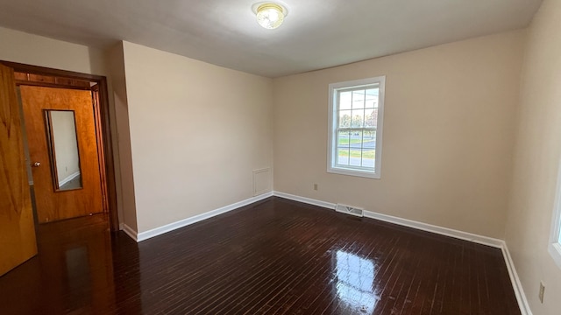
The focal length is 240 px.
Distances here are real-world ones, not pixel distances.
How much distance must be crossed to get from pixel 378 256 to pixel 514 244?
135 centimetres

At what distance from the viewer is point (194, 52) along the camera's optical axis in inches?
129

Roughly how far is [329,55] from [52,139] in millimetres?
4525

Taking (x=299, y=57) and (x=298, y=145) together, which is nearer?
(x=299, y=57)

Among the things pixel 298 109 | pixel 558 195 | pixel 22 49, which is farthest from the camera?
pixel 298 109

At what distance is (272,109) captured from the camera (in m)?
5.14

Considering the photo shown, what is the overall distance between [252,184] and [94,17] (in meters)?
3.42

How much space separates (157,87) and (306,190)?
316cm

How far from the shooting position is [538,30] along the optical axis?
217 centimetres

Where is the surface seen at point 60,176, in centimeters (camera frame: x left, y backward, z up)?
(358, -383, -31)

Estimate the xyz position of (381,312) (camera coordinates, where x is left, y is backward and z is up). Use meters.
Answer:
(-0.83, -1.93, -1.27)

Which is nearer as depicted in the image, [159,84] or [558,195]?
[558,195]

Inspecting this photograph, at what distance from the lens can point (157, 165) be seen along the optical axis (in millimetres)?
3299

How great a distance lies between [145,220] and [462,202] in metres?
4.25

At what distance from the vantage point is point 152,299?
209cm

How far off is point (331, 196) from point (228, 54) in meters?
2.99

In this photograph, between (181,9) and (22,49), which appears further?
(22,49)

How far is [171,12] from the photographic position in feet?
7.13

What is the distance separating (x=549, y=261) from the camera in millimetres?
1547

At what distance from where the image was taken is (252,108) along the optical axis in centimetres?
467

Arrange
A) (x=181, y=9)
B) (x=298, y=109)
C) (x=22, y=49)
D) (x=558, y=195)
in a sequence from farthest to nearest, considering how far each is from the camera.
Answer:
1. (x=298, y=109)
2. (x=22, y=49)
3. (x=181, y=9)
4. (x=558, y=195)

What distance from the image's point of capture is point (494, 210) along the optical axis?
2924 mm

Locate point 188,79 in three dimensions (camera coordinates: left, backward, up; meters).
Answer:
(1.39, -3.55, 1.18)
